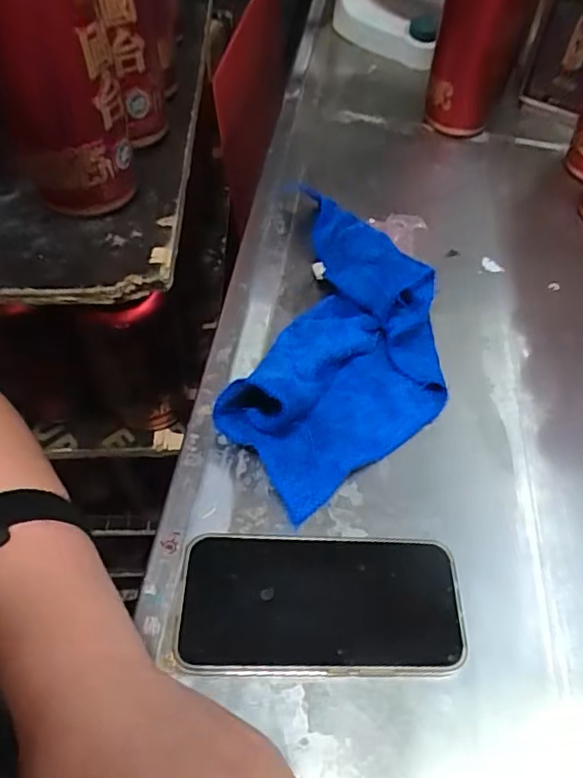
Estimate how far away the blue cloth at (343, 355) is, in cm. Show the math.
Edge pixels: (397, 246), (289, 521)
Real size across the view ≈ 22.8 cm
Size in pixels = √((397 - 289)² + (521 - 246)²) = 295 px
Focal length ≈ 560 px
Distance = focal length · real size / size in pixels = 560 · 22.8 / 295 = 43.3 cm
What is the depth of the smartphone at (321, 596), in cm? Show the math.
Edge pixels: (181, 602), (460, 605)
Real size across the view ≈ 15.7 cm
Size in pixels = √((460 - 181)² + (605 - 602)²) = 279 px
Distance = focal length · real size / size in pixels = 560 · 15.7 / 279 = 31.5 cm
